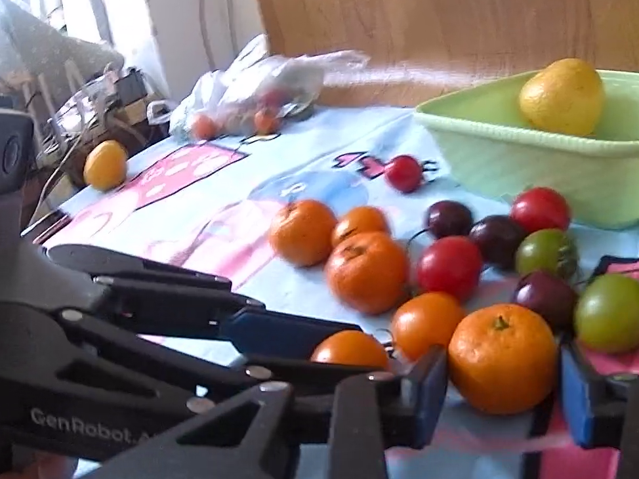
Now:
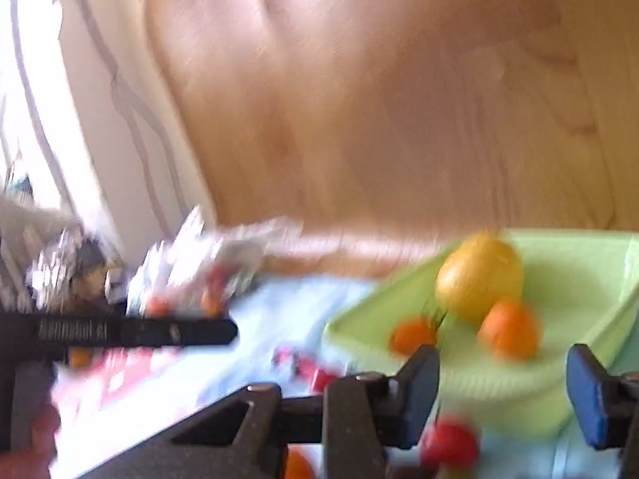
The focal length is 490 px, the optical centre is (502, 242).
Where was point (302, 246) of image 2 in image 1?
[365, 77]
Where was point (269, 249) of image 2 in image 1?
[330, 79]
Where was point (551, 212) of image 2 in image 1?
[628, 60]
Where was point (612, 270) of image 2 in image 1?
out of view
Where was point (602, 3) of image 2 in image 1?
out of view
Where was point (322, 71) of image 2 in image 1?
out of view
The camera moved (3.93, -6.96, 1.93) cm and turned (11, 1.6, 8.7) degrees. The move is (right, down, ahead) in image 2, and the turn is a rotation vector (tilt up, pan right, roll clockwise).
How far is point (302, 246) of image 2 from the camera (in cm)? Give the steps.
Same point in image 1: (365, 77)
Lens distortion: too large to triangulate
Depth by eye ≈ 57.1 cm
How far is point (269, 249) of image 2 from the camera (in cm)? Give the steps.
Same point in image 1: (330, 79)
Lens distortion: too large to triangulate
Depth by eye ≈ 56.8 cm
